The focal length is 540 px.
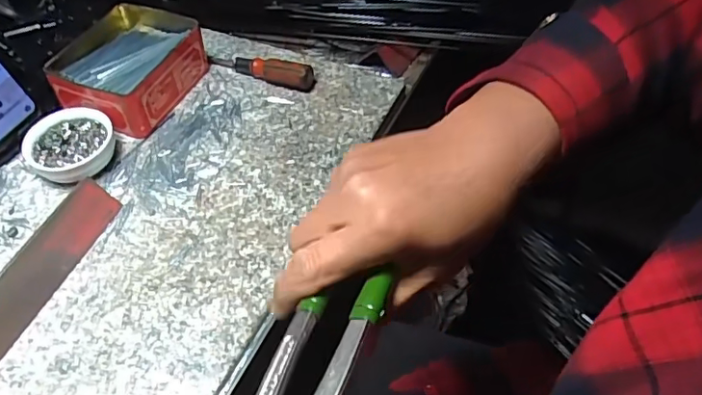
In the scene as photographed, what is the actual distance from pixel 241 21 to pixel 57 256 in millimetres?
342

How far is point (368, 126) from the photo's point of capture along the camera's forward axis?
1.568 feet

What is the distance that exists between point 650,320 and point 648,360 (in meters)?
0.017

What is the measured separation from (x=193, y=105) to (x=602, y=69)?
1.122ft

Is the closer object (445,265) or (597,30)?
(445,265)

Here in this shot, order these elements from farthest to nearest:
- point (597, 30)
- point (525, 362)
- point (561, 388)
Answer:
point (525, 362), point (597, 30), point (561, 388)

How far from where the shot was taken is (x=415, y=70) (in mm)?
567

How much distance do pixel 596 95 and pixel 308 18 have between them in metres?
0.360

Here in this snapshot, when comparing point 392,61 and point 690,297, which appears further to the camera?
point 392,61

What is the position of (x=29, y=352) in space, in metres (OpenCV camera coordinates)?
(-0.212, 0.102, 0.331)

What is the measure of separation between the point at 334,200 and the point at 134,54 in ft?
1.091

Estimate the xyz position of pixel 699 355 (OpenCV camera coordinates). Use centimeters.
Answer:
(13.5, 6.2, 22.6)

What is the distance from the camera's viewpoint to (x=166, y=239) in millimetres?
394

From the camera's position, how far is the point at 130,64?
47.9cm

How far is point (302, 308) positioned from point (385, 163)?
0.260 feet

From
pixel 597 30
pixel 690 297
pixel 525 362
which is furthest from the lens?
pixel 525 362

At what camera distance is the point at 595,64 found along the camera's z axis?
0.291 metres

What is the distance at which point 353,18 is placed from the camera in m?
0.564

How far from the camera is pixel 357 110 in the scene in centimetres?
49.1

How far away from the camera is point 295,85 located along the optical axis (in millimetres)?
501

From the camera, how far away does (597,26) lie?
1.006ft

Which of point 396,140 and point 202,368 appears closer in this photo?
point 396,140

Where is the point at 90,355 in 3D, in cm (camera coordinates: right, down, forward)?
(-17.0, 10.3, 33.1)
